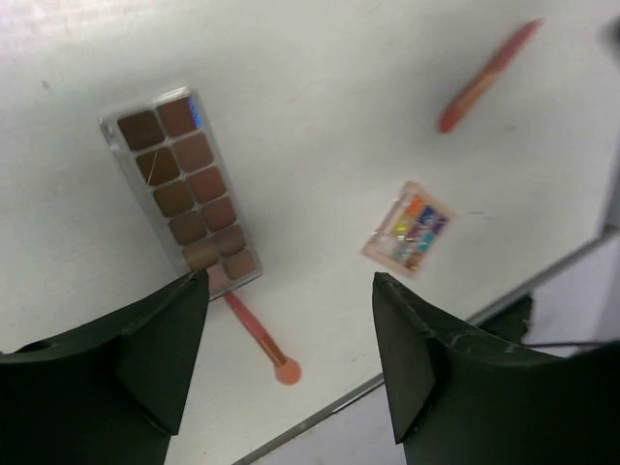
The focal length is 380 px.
- Compared with panning left, does panning the camera right carry less or more chance of the brown eyeshadow palette at <187, 188> blocking the middle of the view?
- Less.
- Suppose the brown eyeshadow palette at <187, 188> leans over sideways onto the multicolour palette at <411, 229>. Which side of the brown eyeshadow palette at <187, 188> should be propped, right or left, camera's view?
- Right.
- Viewing the camera frame correctly, on which side of the gripper is the multicolour palette at <411, 229>, right or left?
- Right.
